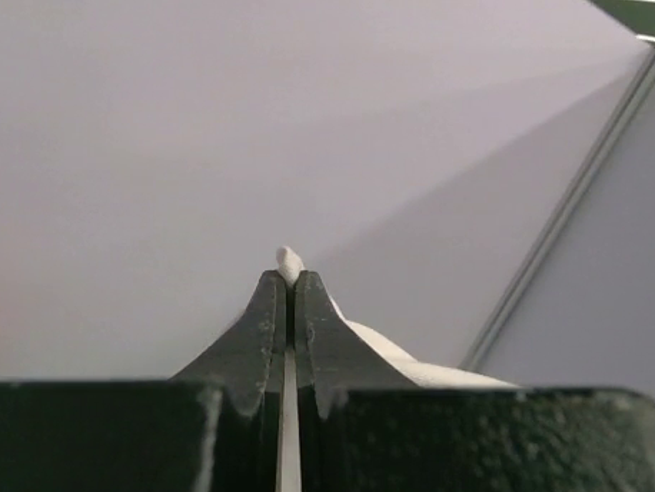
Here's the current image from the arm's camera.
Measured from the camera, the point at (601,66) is 1010 mm away.
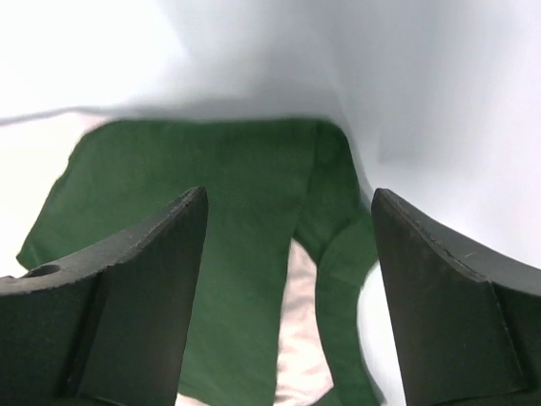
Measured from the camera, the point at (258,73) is 148 mm away.
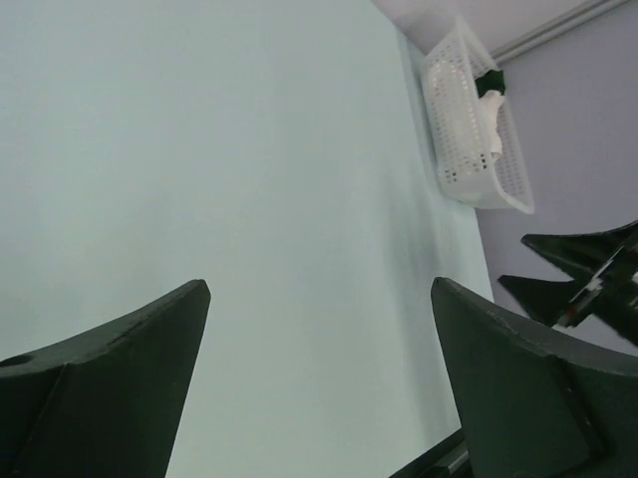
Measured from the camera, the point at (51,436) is 65 mm away.
